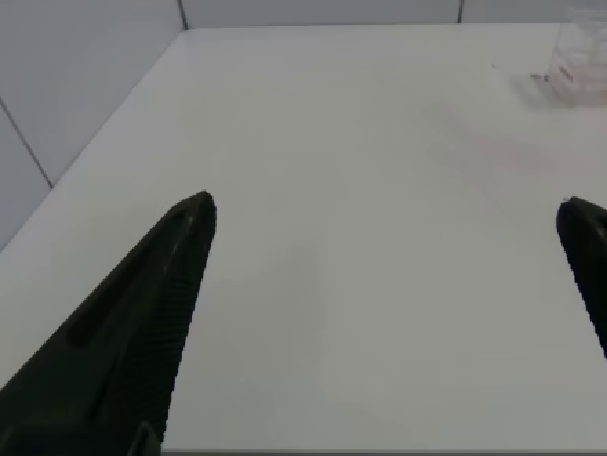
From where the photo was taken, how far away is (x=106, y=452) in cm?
6.6

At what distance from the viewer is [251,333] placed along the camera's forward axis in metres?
0.27

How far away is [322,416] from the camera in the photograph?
0.23 meters

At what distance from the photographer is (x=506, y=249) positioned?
299mm

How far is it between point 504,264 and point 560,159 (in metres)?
0.14

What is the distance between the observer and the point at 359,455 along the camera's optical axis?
21.7 cm

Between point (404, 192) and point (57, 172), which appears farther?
point (57, 172)

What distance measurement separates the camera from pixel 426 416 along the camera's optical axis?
226mm

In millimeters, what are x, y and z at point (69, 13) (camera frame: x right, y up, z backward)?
(-207, 191, -413)

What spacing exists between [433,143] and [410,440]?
263 mm

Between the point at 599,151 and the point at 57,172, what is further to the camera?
the point at 57,172

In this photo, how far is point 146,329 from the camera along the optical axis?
0.08 m

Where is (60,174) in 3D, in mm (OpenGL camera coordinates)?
(-210, 46, -405)

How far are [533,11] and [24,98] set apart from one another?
63.1 centimetres

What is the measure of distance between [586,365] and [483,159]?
19.4cm

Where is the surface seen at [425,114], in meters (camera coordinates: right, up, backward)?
(0.122, 0.113, -0.432)

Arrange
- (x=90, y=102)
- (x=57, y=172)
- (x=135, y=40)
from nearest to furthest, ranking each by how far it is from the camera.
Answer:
(x=57, y=172), (x=90, y=102), (x=135, y=40)

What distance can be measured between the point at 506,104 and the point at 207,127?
0.30 meters

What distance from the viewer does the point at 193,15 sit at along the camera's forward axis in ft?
2.10

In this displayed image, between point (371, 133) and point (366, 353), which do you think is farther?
point (371, 133)

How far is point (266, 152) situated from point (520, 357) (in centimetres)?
26.7

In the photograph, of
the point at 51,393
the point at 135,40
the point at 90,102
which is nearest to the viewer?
the point at 51,393

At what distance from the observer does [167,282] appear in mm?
89
